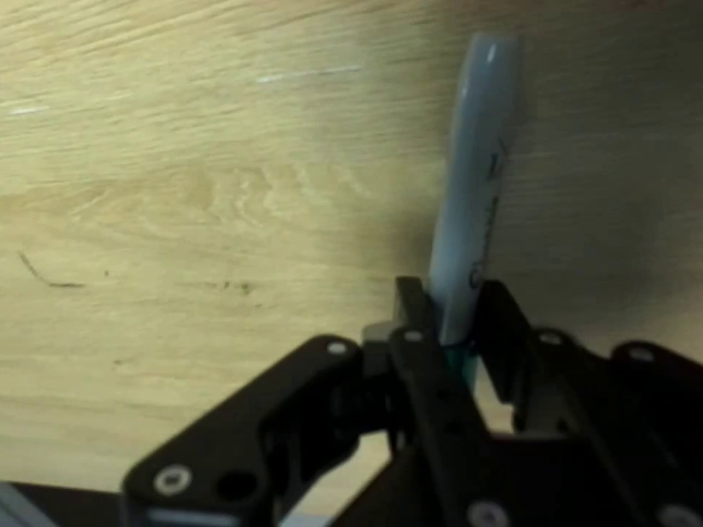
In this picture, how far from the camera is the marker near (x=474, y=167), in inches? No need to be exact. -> 5 inches, roughly.
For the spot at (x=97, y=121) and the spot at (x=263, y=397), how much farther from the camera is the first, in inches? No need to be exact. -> 5 inches behind.
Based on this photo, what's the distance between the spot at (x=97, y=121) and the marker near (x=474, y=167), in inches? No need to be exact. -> I get 7 inches.
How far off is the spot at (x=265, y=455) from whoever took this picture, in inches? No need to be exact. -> 4 inches, roughly.
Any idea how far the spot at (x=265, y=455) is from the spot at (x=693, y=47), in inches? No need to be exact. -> Close to 7 inches.
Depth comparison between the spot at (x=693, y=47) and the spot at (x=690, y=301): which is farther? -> the spot at (x=690, y=301)
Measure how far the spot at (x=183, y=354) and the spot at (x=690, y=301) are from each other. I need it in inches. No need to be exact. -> Somewhere around 11 inches.
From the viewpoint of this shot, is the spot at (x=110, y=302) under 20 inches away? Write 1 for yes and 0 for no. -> 1
